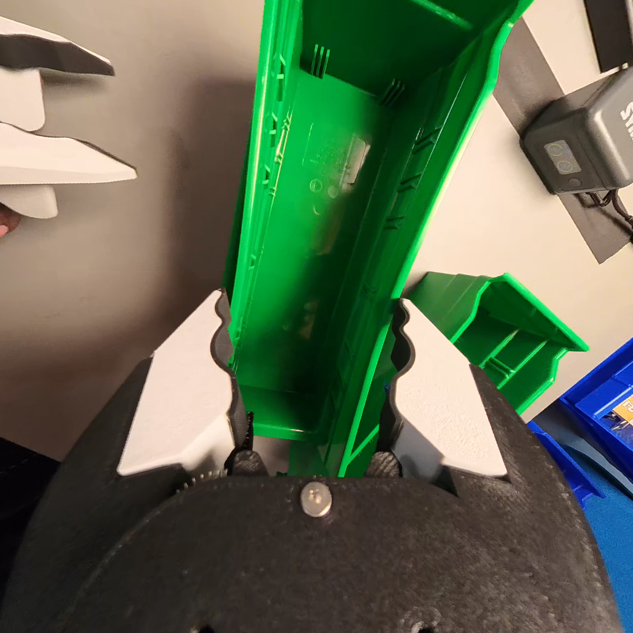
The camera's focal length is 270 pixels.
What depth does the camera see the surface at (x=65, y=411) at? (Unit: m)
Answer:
It's about 0.281 m away.
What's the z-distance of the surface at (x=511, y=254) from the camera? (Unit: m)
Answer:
Roughly 0.281 m.
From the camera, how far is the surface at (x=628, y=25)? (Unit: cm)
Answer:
20.3 cm.
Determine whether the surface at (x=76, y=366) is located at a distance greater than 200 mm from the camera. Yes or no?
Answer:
Yes
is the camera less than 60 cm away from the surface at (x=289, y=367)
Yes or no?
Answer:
Yes
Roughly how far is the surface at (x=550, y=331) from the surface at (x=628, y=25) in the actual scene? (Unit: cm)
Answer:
My estimate is 24.0 cm.
